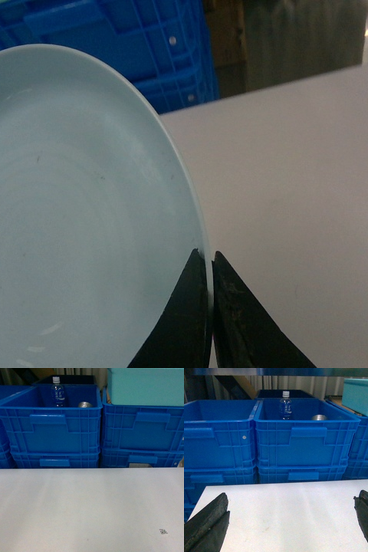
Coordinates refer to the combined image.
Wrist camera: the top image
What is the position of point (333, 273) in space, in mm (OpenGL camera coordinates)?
(152, -91, -312)

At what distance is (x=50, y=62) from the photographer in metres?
0.125

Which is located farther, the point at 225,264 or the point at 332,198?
the point at 332,198

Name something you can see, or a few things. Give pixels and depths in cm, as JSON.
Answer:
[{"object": "pale blue tray", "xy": [50, 215], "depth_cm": 13.3}, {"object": "white table", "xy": [310, 192], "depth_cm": 37.2}]

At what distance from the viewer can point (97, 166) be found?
0.126 metres

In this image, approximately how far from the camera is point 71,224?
12.8 cm

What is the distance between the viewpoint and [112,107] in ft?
0.400

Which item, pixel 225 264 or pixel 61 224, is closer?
pixel 225 264

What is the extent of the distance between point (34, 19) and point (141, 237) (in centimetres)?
41.4

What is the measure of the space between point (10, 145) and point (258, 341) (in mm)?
139

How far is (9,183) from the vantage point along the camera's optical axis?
0.475 feet

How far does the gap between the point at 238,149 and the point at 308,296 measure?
21.3cm

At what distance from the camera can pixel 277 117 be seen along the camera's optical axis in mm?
452

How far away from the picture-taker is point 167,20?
0.421 metres

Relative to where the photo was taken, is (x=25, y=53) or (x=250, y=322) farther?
(x=25, y=53)

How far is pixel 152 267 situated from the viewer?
113mm

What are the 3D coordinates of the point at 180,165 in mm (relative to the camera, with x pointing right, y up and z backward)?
(-1, 6, -96)
